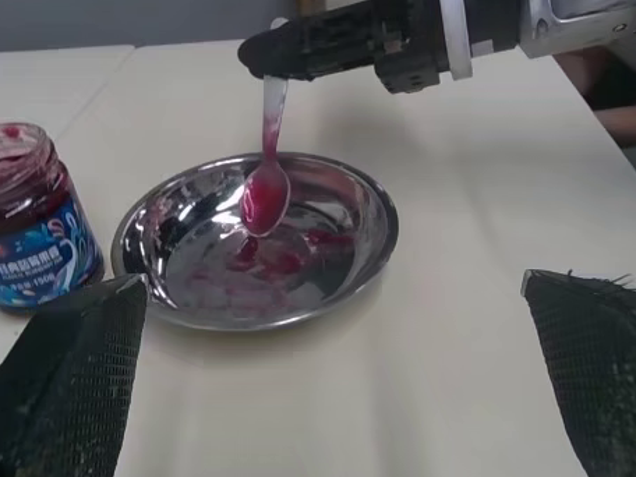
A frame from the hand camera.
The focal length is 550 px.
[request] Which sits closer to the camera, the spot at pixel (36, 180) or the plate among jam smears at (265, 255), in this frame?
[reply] The spot at pixel (36, 180)
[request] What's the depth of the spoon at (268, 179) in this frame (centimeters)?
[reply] 30.9 centimeters
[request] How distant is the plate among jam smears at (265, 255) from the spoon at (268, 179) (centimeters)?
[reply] 4.7 centimeters
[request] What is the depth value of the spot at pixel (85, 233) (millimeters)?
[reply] 271 millimeters
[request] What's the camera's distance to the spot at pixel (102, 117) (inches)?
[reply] 17.9 inches
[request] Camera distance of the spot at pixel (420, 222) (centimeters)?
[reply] 30.3 centimeters
